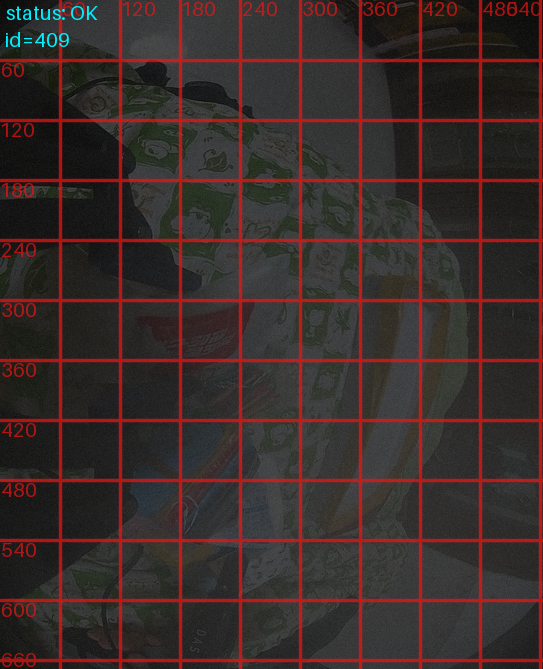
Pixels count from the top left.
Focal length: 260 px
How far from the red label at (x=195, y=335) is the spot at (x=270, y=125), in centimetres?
The distance of the spot at (x=270, y=125) from the red label at (x=195, y=335) is about 85.3 cm.
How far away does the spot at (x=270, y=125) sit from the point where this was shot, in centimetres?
Measured from the camera, the spot at (x=270, y=125) is 62.8 cm away.
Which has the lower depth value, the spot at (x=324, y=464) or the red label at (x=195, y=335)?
Of the spot at (x=324, y=464) and the red label at (x=195, y=335), nearest the camera position is the red label at (x=195, y=335).
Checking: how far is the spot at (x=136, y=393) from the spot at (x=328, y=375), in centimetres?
Straight-line distance, the spot at (x=136, y=393) to the spot at (x=328, y=375): 17.7 cm.
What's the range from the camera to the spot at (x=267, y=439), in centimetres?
The estimated depth of the spot at (x=267, y=439) from the camera is 19.6 cm.
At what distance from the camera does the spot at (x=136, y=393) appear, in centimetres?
Along the camera's viewing axis, the spot at (x=136, y=393) is 7.8 cm out.
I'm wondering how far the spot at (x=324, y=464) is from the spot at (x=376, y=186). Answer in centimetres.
Measured point to point, the spot at (x=376, y=186) and the spot at (x=324, y=464) are 123.9 cm apart.
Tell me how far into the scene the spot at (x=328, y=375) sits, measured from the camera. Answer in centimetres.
The distance between the lens and the spot at (x=328, y=375) is 22.2 cm.
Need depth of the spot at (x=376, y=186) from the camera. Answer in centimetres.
Measured from the camera, the spot at (x=376, y=186) is 100.1 cm away.
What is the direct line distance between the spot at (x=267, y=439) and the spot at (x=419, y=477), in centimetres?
Straight-line distance, the spot at (x=267, y=439) to the spot at (x=419, y=477): 110.9 cm.
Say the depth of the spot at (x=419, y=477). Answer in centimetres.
From where the picture was taken, the spot at (x=419, y=477) is about 85.3 cm away.
